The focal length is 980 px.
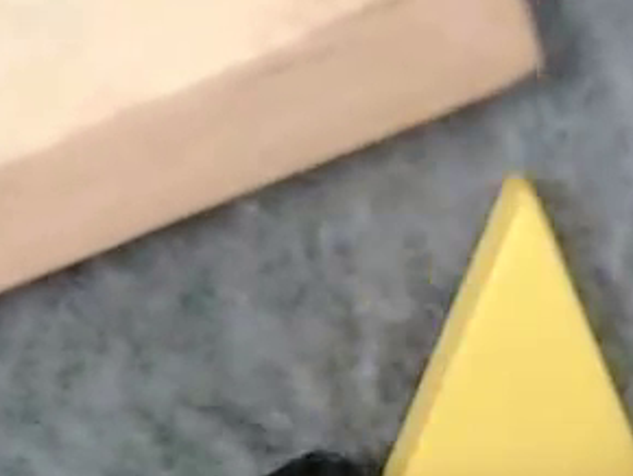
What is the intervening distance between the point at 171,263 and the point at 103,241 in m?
0.012

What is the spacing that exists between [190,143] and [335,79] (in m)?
0.015

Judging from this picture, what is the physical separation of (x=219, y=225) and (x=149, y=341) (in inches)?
0.67

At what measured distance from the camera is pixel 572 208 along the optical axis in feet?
0.336

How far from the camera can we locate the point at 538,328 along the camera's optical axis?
0.101m

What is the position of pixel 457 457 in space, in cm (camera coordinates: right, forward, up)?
(1.5, 10.7, -2.4)

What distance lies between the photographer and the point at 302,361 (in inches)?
4.45

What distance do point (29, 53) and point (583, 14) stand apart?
53 millimetres

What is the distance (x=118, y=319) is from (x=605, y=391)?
0.055 m

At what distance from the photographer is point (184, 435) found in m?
0.119

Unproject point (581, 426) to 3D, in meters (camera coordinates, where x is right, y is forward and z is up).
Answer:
(0.029, 0.105, -0.021)

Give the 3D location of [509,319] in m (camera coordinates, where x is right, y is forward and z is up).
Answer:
(0.020, 0.101, -0.008)

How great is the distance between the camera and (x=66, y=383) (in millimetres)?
118

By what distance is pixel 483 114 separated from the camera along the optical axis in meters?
0.100

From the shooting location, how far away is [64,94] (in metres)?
0.101

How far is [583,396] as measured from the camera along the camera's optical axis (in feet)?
0.341

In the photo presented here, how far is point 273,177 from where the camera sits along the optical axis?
9.5 cm
